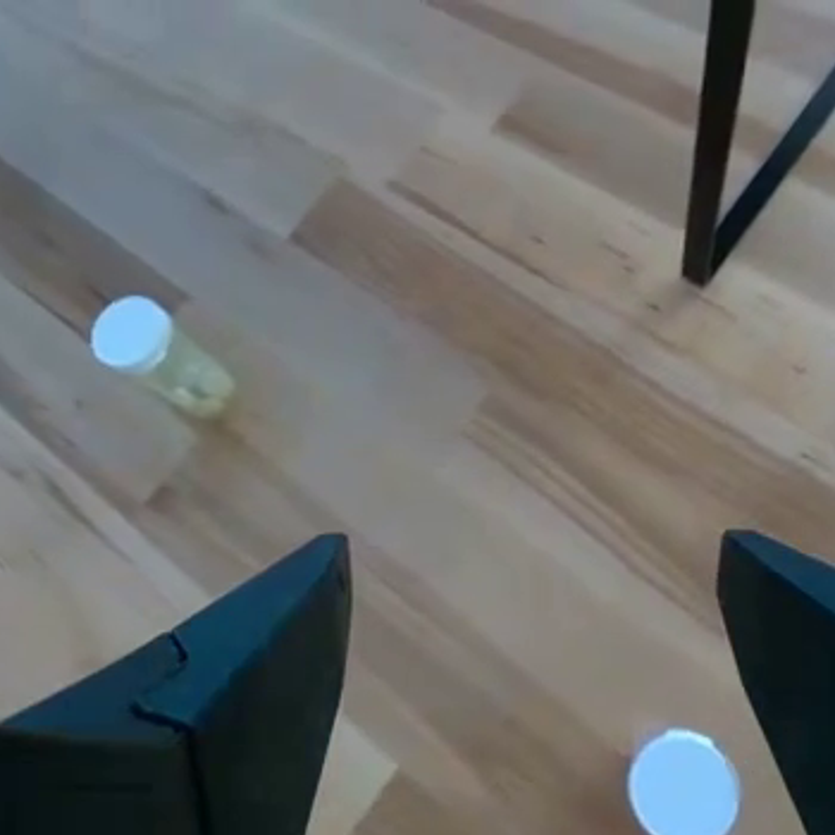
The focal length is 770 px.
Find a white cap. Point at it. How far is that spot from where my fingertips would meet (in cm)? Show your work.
Where the fingertips would meet: at (549, 563), depth ≈ 10.9 cm
White cap: at (132, 330), depth ≈ 26.2 cm
Forward = object depth - fingertip depth = 26.2 - 10.9 = 15.3 cm
Right of the fingertips ≈ -12.7 cm
Down from the fingertips ≈ -5.3 cm
Total distance = sqrt(forward^2 + right^2 + down^2) = sqrt(15.3^2 + (-12.7)^2 + (-5.3)^2) = 20.6 cm
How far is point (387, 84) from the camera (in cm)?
35.3
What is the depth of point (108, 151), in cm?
36.9
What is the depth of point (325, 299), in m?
0.32
